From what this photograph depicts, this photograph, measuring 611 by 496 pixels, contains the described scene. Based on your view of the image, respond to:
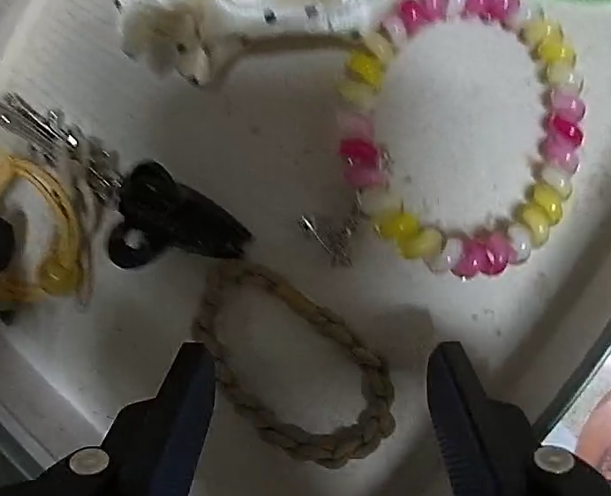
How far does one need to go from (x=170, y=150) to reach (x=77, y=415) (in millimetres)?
96

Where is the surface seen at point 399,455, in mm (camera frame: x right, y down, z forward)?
(26, 59, 143)

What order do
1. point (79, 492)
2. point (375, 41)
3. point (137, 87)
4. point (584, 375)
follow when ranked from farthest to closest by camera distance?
point (137, 87) > point (375, 41) > point (584, 375) > point (79, 492)

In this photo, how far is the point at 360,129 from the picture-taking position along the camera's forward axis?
0.136 m

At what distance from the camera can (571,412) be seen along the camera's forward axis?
0.135 m

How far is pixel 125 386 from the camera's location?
0.538ft

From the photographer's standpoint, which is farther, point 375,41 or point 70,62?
point 70,62

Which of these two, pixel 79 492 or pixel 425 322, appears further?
pixel 425 322

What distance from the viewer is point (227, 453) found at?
6.15 inches

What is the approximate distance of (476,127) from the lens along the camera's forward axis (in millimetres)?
133

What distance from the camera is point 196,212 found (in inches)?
5.55

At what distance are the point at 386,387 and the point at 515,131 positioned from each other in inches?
2.98

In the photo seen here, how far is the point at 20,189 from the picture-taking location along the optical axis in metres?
0.170

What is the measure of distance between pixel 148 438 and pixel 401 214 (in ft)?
0.246

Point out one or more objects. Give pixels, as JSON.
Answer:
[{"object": "brown braided bracelet", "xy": [334, 445]}, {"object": "yellow hair tie", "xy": [42, 184]}]

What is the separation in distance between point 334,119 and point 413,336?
6.1 cm

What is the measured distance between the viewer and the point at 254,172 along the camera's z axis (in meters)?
0.147

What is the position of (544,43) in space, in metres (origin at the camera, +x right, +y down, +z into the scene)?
(0.061, -0.052, 0.123)
